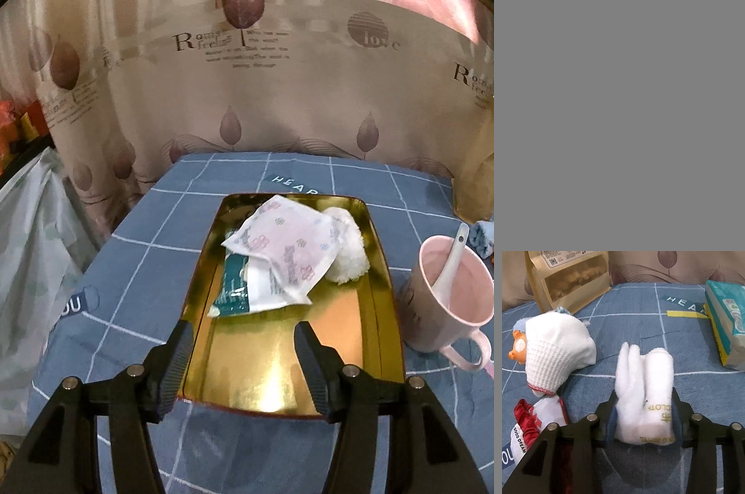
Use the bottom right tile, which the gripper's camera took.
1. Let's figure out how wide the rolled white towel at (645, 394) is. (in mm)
43 millimetres
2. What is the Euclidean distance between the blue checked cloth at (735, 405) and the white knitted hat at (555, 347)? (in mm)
189 millimetres
